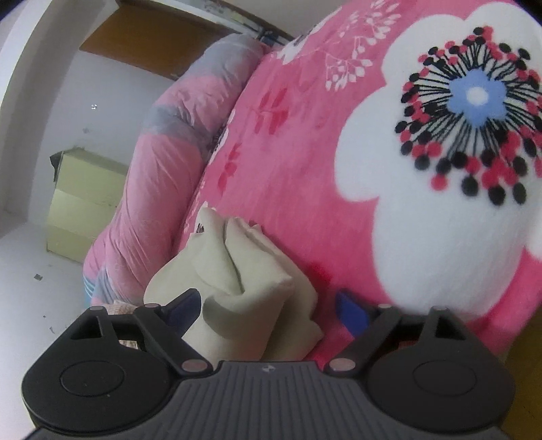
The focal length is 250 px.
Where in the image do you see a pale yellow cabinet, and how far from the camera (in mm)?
(81, 203), 1869 mm

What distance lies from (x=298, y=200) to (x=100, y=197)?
2.33 meters

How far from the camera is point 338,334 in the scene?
0.433 feet

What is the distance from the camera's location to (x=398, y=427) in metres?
0.03

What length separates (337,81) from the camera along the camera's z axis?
245 millimetres

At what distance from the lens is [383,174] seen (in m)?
0.15

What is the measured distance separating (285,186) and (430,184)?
17.9 cm

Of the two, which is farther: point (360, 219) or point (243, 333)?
point (360, 219)

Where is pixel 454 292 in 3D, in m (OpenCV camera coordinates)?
(0.084, 0.027, 0.090)

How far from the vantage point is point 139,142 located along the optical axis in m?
0.74

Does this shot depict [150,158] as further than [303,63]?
Yes

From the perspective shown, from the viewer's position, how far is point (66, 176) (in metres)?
1.73

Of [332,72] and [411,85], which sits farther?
[332,72]

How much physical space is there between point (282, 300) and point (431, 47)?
21.8 cm

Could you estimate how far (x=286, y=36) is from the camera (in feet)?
4.80

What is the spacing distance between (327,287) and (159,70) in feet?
7.80

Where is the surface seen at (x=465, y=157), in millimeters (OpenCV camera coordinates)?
(103, -40, 99)

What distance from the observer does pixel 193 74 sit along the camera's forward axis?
796mm
